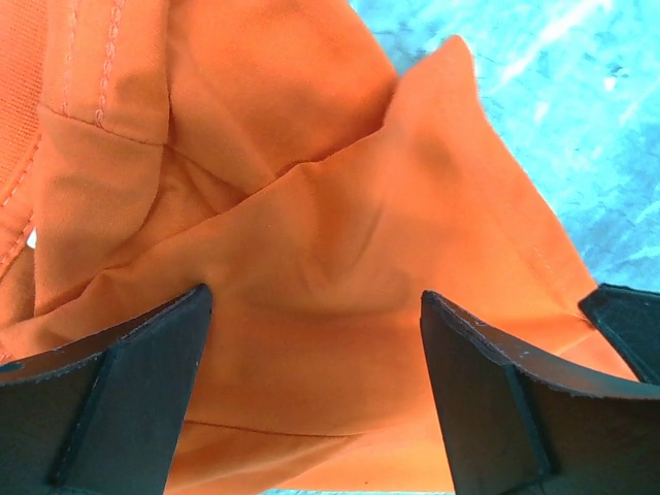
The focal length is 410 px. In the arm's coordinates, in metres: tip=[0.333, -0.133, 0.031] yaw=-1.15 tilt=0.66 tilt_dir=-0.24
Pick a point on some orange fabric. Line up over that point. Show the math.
Orange fabric: at (239, 146)
Going straight down, the gripper lands at: (311, 296)
Offset right in the image ~ -0.022 m
Offset up in the image ~ 0.055 m
Image right, in the arm's axes = (cos(yaw), sin(yaw)) = (cos(-1.15), sin(-1.15)) = (0.408, -0.913)
Image up, in the arm's axes = (-sin(yaw), cos(yaw)) = (0.913, 0.408)
Move = offset right * image right + offset up * image up = -0.022 * (0.408, -0.913) + 0.055 * (0.913, 0.408) = (0.041, 0.043) m
New position = tip + move = (0.333, -0.133) + (0.041, 0.043) = (0.374, -0.090) m
Length of the move = sqrt(0.041**2 + 0.043**2) = 0.059 m
Lined up to begin with (within 0.02 m)? 0.059 >= 0.02, so no
